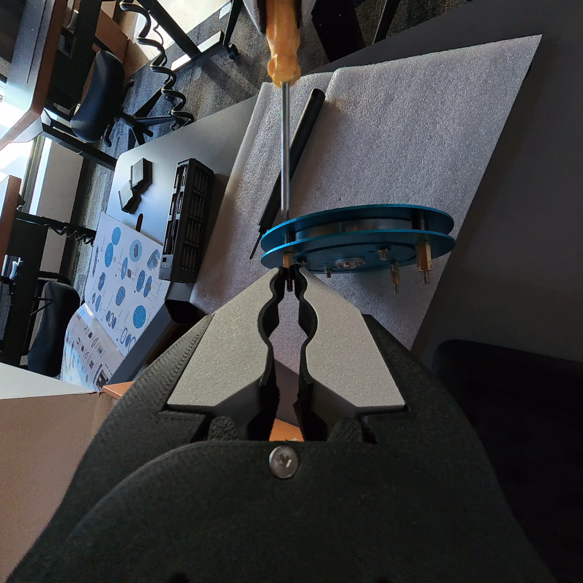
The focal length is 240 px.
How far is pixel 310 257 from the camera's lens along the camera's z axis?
0.479ft

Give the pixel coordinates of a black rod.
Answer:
(293, 158)

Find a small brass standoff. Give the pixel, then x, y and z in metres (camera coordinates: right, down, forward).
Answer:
[288, 261], at (-0.002, -0.016, 0.133)

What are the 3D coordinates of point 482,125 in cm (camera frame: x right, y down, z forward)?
(14.6, -12.7, 18.7)

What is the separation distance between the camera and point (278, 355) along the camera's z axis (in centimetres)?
25.8

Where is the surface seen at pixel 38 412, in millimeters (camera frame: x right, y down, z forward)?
(-264, 126, 254)

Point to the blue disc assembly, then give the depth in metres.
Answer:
[356,233], 0.108 metres

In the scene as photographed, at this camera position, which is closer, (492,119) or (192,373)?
(192,373)

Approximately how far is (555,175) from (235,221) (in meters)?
0.295

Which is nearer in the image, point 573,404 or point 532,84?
point 573,404

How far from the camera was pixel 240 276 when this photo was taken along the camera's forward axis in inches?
11.91

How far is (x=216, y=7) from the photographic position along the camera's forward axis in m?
1.721

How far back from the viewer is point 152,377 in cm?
7.2

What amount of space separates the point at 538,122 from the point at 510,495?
0.242 metres

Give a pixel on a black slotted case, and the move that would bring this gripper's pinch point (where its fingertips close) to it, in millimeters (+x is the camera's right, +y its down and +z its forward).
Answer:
[186,220], offset (-141, -81, 178)

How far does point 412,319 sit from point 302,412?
123mm

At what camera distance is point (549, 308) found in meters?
0.157

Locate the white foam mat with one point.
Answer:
[410, 132]

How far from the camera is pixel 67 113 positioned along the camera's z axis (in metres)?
1.664

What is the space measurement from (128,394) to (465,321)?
20.6cm

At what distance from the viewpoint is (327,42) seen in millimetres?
602

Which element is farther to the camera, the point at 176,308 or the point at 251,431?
the point at 176,308
